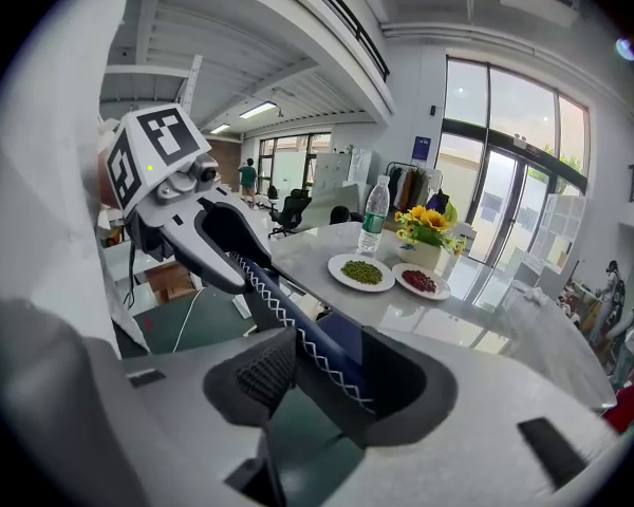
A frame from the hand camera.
camera range to pixel (380, 258): 17.7 inches
pixel (453, 156) z distance from camera: 89.3 inches
depth reading for pixel (462, 232): 87.4 inches
pixel (360, 317) depth estimate: 9.7 inches
